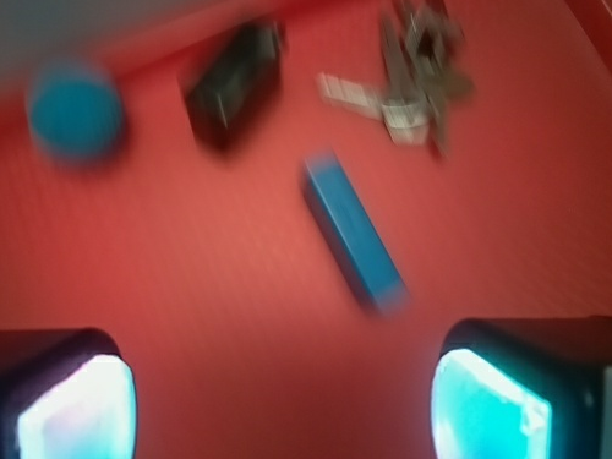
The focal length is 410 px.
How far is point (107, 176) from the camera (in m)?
0.191
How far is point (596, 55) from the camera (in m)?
0.208
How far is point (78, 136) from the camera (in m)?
0.167
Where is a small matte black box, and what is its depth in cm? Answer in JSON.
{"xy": [231, 83], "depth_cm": 15.7}
